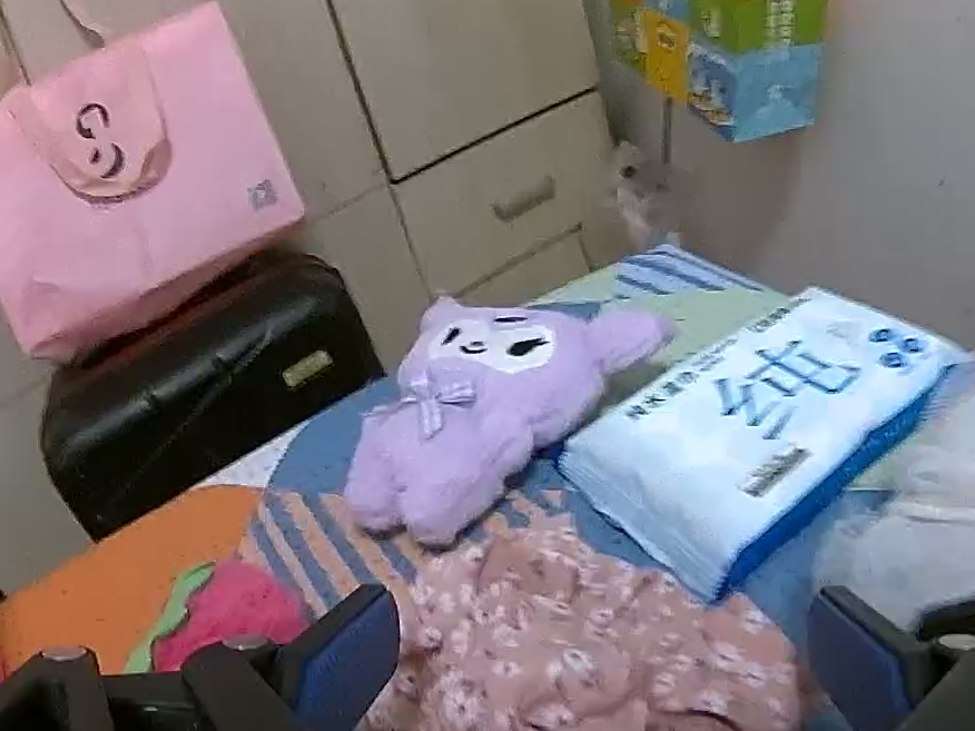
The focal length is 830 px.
Distance from camera: which is greater, the plush toy or the pink tote at [125, 178]? Reply in plain English.
Answer: I'd go with the pink tote.
What's the plush toy's width? Reply in plain English.
Answer: Roughly 9.9 cm.
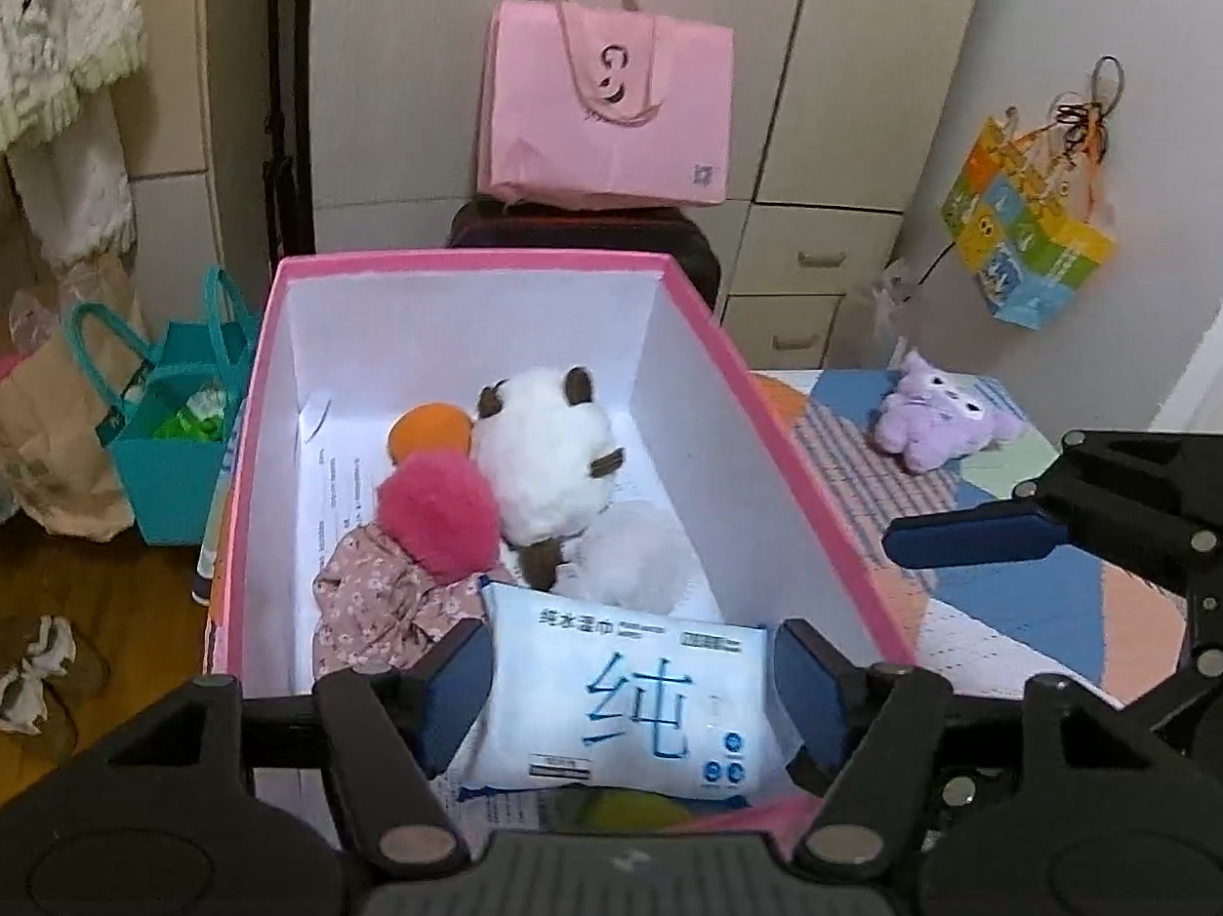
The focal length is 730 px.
Distance from camera: which is greater, the orange ball or the pink paper bag at [604, 110]? Reply in plain English.
Answer: I'd go with the pink paper bag.
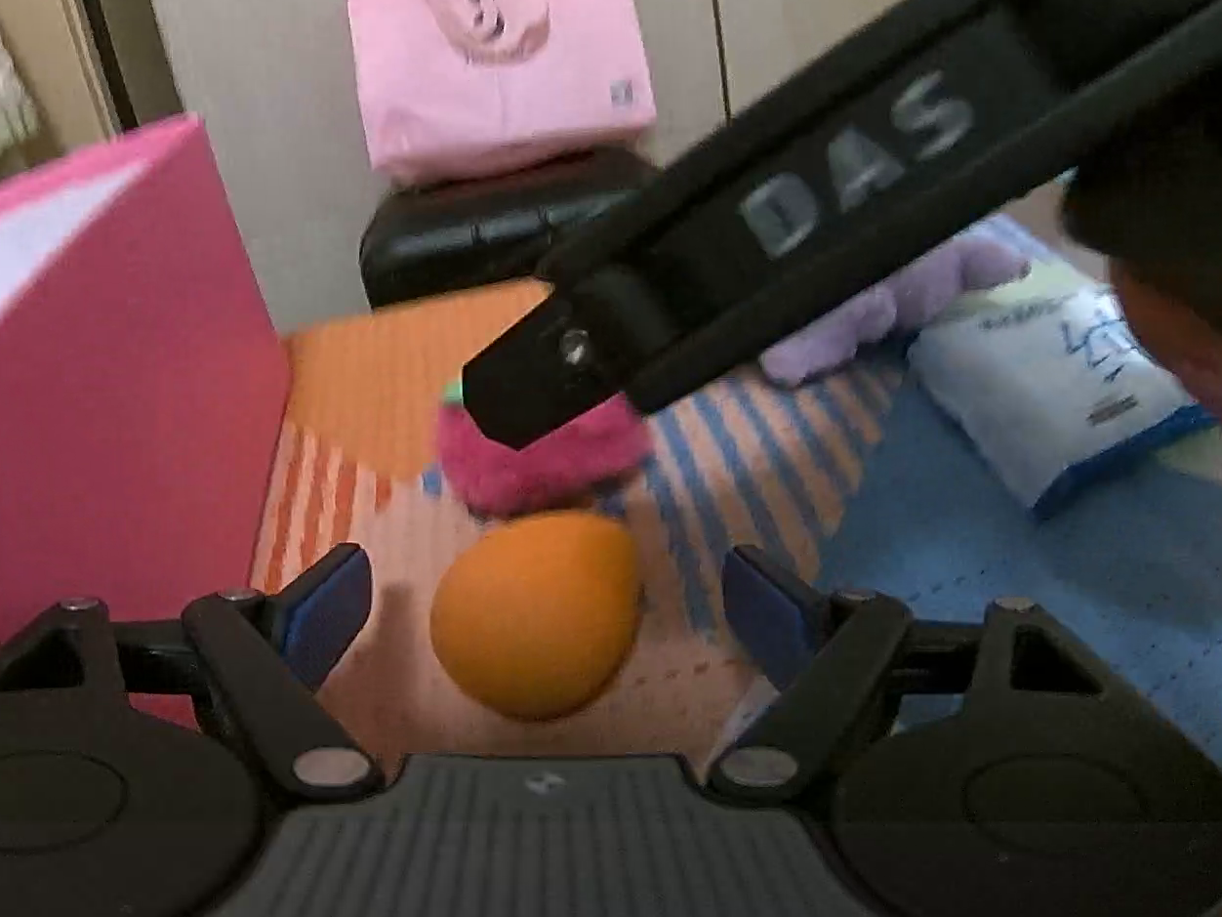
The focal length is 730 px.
Distance from camera: which is greater, the pink paper bag at [496, 45] or the orange soft ball? Reply in plain English.
Answer: I'd go with the pink paper bag.
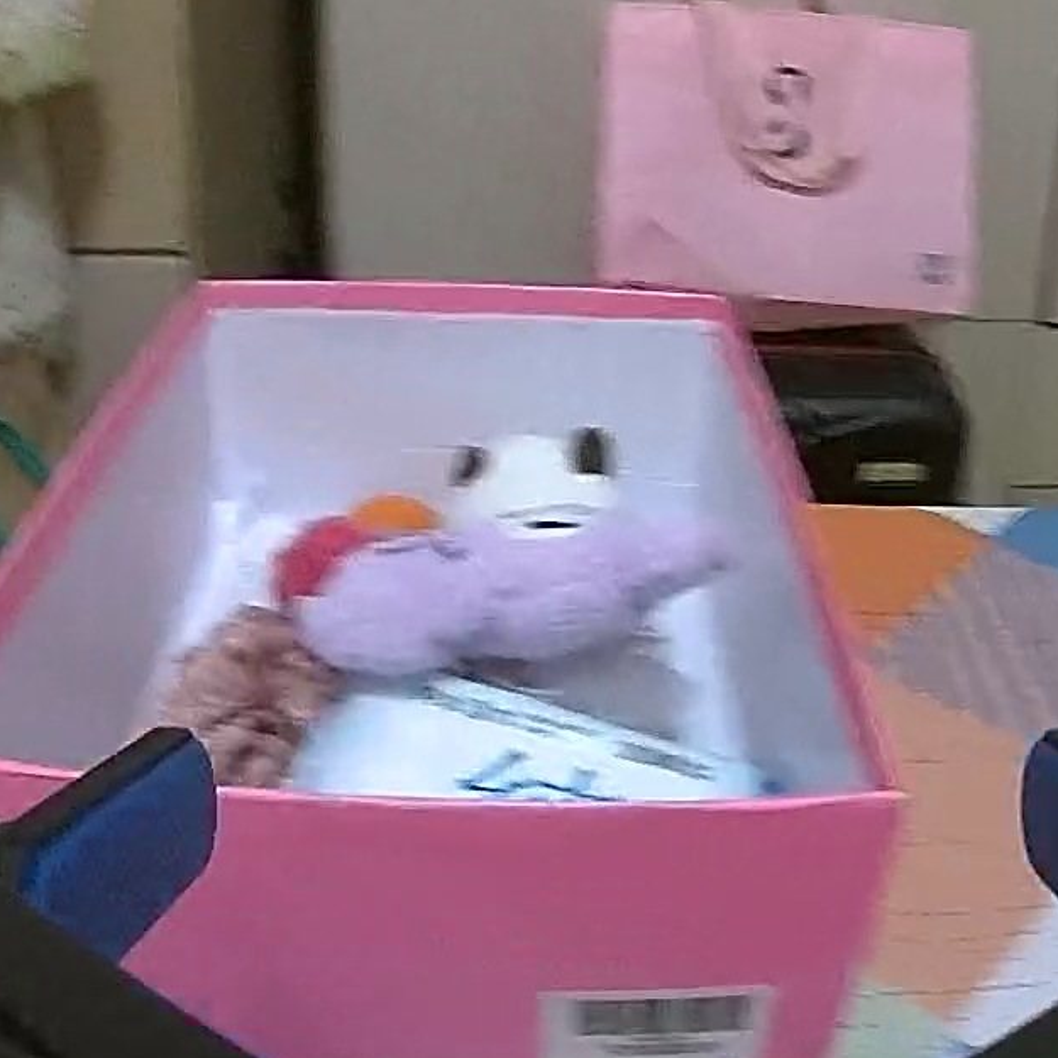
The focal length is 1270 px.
Distance from camera: which is greater, the purple plush or the pink tote bag? Reply in plain English.
Answer: I'd go with the pink tote bag.
